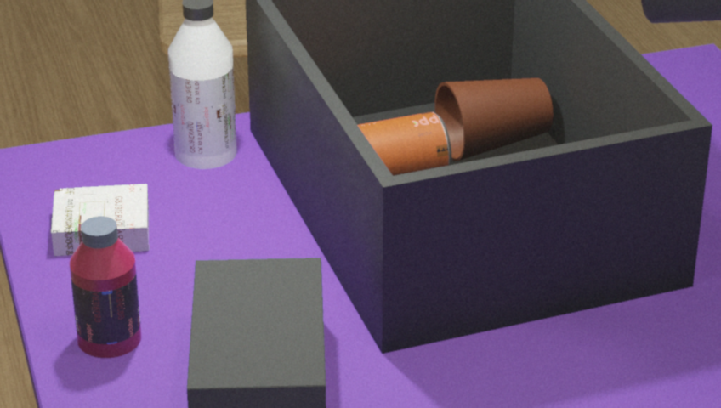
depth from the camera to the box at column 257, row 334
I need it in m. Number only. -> 1.47
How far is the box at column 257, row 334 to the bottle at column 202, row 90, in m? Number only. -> 0.37
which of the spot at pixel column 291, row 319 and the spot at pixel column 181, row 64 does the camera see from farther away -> spot at pixel column 181, row 64
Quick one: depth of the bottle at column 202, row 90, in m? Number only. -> 1.76
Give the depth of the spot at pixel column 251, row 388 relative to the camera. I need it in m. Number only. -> 1.41
